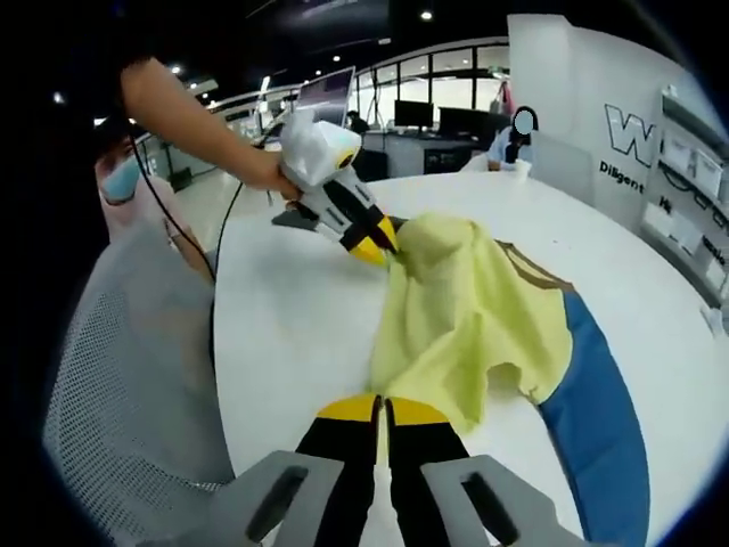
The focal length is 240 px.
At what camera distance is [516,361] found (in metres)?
0.174

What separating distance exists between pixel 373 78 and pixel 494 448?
6.325 metres

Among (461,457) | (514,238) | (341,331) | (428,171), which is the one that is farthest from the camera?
(428,171)

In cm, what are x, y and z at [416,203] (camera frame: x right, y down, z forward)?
(8.7, -18.0, 51.0)

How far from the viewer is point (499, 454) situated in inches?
5.28

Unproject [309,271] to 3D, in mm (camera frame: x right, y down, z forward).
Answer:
(-93, -17, 323)

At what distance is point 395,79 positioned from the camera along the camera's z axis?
370.0 centimetres

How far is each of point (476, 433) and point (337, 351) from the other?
14.5cm

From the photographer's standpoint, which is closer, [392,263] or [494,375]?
[494,375]

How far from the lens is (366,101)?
4588 mm

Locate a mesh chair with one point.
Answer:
(138, 365)

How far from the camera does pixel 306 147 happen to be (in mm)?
204

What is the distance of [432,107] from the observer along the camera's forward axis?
2.394 meters

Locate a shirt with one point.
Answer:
[598, 400]

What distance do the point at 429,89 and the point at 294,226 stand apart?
4.566m

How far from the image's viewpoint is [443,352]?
0.176m

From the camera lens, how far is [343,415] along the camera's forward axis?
0.083m

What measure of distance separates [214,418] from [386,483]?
0.168m

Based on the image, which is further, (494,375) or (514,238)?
(514,238)
